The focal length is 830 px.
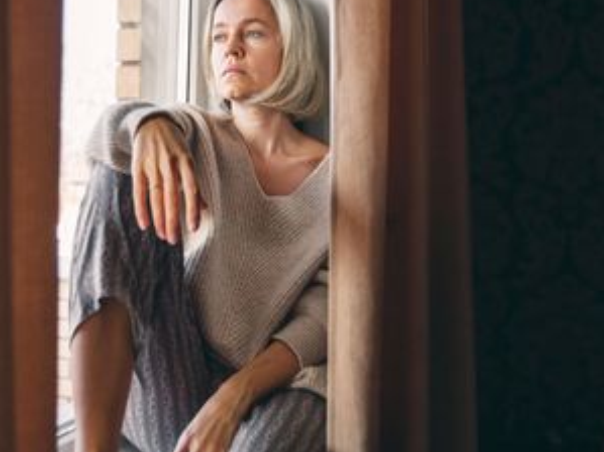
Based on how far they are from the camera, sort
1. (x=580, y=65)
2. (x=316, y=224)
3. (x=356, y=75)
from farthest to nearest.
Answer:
(x=580, y=65)
(x=316, y=224)
(x=356, y=75)

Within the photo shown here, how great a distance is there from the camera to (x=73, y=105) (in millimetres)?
1618

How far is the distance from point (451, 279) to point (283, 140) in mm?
377

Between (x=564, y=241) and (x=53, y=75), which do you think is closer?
(x=53, y=75)

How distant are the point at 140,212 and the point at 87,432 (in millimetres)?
306

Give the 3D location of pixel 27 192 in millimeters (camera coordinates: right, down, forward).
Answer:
(-171, -21, 510)

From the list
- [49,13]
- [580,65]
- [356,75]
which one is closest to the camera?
[49,13]

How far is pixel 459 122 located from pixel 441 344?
38cm

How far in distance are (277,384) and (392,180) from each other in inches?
13.9

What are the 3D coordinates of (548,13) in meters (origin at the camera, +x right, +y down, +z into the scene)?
(0.55, -0.48, 1.89)

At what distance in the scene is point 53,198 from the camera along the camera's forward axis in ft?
1.74

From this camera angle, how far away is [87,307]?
44.7 inches

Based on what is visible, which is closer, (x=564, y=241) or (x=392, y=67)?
(x=392, y=67)

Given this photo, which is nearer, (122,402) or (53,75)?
(53,75)

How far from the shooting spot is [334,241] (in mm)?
1160

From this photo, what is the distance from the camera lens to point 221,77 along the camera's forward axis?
1.47 m

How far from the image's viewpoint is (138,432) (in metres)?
1.34

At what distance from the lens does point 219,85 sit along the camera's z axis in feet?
4.88

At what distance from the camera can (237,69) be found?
144 cm

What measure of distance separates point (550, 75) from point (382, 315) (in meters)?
0.95

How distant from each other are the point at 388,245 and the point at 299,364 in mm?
230

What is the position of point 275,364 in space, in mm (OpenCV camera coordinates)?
(-40, 209, 1258)

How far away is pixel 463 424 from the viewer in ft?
4.62
